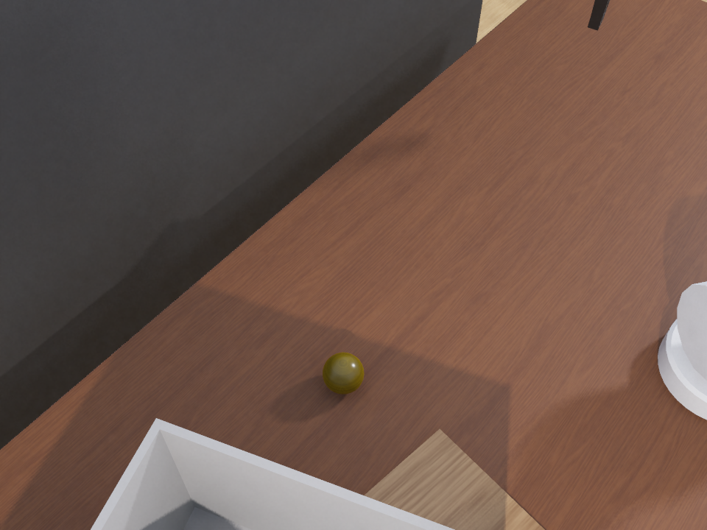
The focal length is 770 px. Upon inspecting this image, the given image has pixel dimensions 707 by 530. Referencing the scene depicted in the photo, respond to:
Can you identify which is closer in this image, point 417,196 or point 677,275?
point 677,275

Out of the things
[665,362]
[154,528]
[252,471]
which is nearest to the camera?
[252,471]

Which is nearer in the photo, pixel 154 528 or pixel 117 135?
pixel 154 528

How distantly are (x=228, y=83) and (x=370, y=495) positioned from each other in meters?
0.585

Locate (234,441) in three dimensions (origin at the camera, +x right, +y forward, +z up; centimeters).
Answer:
(-11.9, 76.6, -17.6)

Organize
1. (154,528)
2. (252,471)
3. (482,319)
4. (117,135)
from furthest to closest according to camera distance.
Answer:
(117,135), (482,319), (154,528), (252,471)

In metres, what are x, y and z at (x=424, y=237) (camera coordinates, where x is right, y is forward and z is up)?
(0.086, 0.927, 0.033)

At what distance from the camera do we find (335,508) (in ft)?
1.895

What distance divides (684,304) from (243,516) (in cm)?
47.0

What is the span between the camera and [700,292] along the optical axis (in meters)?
0.730

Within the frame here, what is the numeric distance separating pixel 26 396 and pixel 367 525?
646 mm

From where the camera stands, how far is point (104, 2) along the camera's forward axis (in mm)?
807

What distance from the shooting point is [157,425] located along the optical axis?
0.589 m

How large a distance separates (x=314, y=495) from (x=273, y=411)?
22.1 centimetres

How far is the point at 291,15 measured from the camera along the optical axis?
1.066 meters

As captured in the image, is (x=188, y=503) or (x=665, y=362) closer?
(x=188, y=503)

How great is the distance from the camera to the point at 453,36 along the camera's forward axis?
1.501 metres

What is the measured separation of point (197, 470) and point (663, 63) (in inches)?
35.28

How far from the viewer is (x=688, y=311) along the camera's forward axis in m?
0.756

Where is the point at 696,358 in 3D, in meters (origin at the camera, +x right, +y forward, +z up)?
(0.337, 0.756, -0.092)

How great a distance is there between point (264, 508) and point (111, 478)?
0.614 ft

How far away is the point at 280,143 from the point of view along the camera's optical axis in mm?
1212

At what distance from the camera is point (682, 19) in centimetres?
119.5
